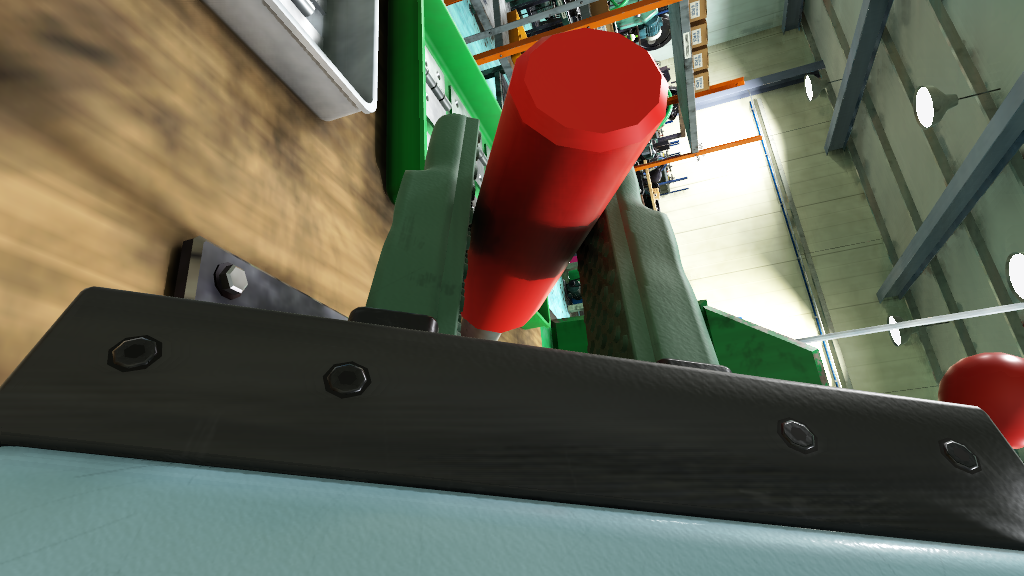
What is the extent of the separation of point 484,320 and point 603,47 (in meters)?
0.080

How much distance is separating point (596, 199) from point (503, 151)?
18 millimetres

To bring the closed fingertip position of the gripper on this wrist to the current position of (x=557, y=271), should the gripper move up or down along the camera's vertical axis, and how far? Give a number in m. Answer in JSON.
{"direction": "down", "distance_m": 0.028}

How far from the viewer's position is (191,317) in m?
0.062

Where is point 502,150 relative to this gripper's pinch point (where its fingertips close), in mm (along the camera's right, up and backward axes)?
(-6, -8, 48)

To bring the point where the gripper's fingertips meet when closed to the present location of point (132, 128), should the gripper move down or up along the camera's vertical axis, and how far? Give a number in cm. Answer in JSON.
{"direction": "up", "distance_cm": 3.8}

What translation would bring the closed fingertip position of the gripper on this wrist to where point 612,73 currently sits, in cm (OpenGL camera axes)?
(1.2, 0.2, 5.7)

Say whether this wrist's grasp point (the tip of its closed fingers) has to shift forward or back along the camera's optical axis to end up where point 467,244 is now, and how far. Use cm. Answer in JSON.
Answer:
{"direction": "back", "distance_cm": 4.3}

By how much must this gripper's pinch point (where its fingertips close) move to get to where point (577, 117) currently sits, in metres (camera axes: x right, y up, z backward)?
(0.006, -0.006, 0.061)

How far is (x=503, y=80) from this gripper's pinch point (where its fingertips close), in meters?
4.248

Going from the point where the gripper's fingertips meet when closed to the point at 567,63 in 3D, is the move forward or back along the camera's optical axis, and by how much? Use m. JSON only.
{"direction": "back", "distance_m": 0.057}

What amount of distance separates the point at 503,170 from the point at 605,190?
0.018 meters

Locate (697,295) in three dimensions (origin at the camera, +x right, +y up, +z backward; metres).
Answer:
(3.366, -0.136, -10.544)

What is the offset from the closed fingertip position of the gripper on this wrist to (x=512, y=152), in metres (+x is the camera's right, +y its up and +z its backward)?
(-0.004, -0.009, 0.052)

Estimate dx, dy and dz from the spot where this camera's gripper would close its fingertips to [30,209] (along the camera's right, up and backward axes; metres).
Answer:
(-0.176, -0.004, -0.058)

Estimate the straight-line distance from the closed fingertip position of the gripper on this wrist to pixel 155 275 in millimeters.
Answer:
191

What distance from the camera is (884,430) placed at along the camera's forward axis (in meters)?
0.069

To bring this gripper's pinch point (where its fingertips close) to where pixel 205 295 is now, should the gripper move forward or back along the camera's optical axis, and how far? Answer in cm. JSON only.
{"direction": "forward", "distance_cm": 11.2}

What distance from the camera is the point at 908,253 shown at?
7969mm

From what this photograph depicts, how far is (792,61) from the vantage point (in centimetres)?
1162.5
